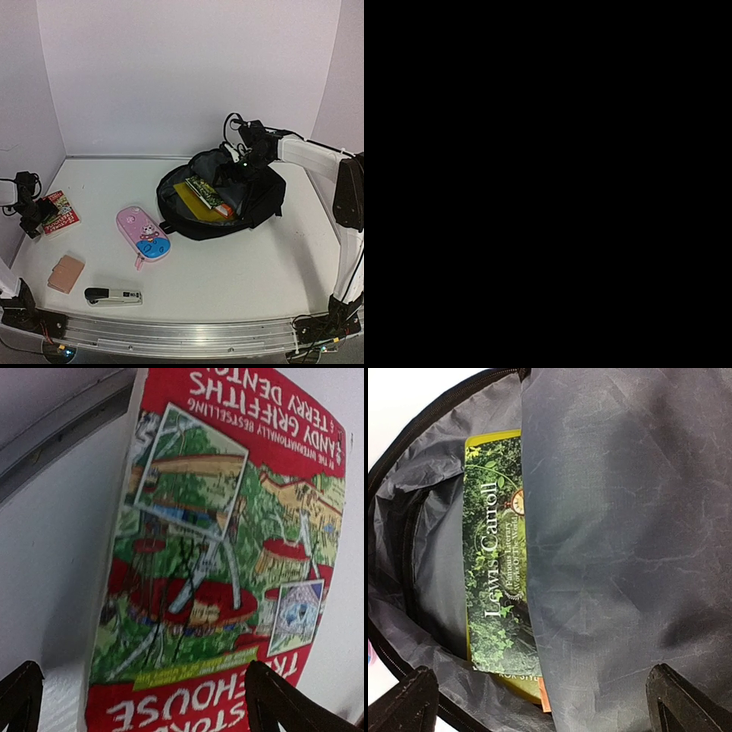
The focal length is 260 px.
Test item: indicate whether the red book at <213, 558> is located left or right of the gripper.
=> right
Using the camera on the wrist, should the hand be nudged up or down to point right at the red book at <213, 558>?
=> up
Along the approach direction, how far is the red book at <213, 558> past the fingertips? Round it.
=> 0.02 meters
